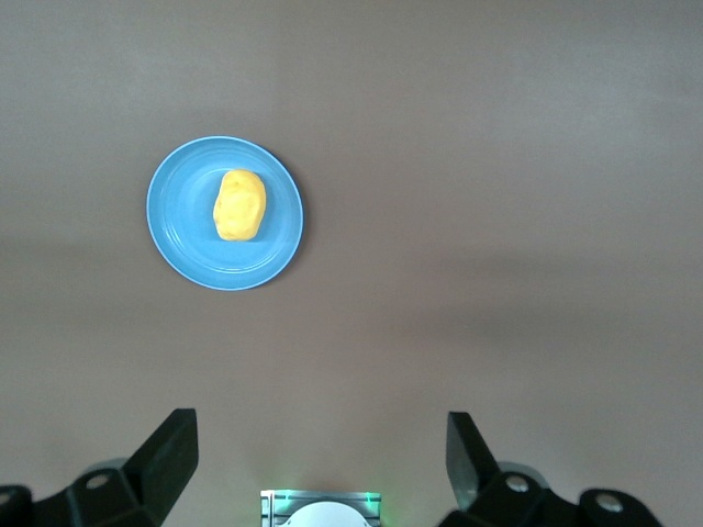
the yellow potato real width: 5.7 cm
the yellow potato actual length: 8.6 cm
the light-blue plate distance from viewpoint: 54.9 cm
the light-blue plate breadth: 20.1 cm
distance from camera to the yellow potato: 50.8 cm
